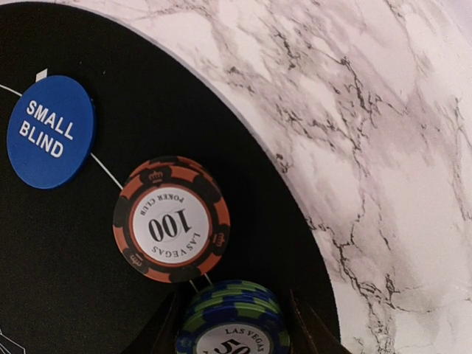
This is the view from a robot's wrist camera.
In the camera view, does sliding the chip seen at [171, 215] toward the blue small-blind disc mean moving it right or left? Left.
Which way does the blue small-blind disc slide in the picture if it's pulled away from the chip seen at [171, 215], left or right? Left.
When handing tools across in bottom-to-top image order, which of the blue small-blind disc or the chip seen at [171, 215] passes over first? The chip.
